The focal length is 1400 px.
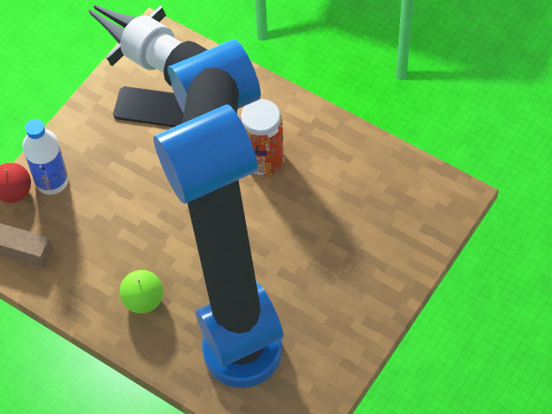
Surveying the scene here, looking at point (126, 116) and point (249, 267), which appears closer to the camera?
point (249, 267)

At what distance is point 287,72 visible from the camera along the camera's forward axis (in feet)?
11.79

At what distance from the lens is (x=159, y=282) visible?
2253 mm

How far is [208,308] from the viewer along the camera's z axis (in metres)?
2.12

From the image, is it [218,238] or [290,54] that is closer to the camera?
[218,238]

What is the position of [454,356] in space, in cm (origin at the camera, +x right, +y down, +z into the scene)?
(40.7, 34.0, 318.4)

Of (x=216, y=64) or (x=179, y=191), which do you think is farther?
(x=216, y=64)

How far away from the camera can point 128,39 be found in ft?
6.84

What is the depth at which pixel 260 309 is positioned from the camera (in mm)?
2111

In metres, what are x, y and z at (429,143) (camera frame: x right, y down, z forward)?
(0.382, -0.157, 3.474)

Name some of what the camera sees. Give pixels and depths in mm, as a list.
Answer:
- jar (265, 134): 2297 mm
- bottle (44, 159): 2303 mm

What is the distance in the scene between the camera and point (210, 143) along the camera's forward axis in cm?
176.7

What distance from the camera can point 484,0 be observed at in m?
3.69

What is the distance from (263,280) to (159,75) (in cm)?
45.8

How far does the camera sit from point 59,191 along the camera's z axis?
240.1 cm

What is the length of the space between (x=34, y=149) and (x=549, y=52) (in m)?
1.74

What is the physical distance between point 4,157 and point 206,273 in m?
1.62

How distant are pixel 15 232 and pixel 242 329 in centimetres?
46.4
